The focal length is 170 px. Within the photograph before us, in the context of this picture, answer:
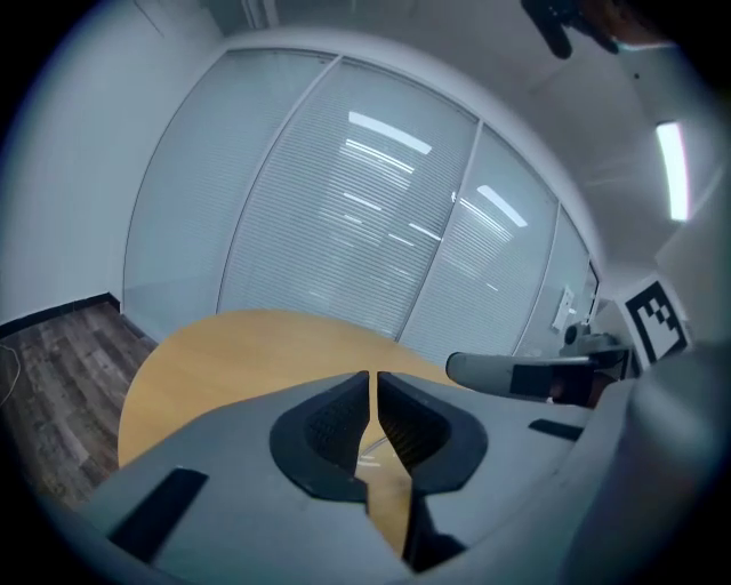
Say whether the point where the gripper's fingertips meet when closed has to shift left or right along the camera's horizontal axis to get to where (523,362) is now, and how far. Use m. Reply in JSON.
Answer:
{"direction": "right", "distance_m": 0.087}

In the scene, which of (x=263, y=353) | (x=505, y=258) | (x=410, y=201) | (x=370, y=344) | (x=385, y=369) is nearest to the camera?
(x=263, y=353)

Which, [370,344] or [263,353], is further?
[370,344]

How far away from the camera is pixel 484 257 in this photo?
0.945m

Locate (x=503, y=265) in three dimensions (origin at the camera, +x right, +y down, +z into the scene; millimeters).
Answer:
(893, -168, 978)

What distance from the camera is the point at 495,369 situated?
0.094 meters

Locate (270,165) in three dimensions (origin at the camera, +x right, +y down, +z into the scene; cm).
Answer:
(-50.9, -64.4, 69.2)

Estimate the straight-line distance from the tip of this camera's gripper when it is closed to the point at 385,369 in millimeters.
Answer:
498

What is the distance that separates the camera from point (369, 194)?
0.798 m

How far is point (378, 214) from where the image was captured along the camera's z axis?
2.704 ft

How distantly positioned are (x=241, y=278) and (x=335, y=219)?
0.580 metres

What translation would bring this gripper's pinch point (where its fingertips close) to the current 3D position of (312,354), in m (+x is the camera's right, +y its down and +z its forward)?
(-0.180, 0.139, 0.374)

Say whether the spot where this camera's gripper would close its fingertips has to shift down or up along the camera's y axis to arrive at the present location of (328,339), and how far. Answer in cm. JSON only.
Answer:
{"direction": "down", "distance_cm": 13.2}

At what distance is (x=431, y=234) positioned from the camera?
0.881 m

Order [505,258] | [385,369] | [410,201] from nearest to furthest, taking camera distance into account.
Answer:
1. [385,369]
2. [410,201]
3. [505,258]

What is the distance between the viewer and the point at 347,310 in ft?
2.949

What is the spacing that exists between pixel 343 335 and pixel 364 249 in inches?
16.93

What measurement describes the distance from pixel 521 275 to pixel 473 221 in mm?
598

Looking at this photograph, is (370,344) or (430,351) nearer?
(370,344)

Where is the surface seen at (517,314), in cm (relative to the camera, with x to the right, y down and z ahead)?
(114.4, 18.6, 108.1)

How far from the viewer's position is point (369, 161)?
0.762 meters

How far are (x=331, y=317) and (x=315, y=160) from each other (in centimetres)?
81.7

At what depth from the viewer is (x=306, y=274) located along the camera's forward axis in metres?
0.834

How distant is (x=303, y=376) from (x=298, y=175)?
34.70 inches

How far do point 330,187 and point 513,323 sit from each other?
1544 mm

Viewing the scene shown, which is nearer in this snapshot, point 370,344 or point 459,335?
point 370,344

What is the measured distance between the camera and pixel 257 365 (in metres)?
0.342
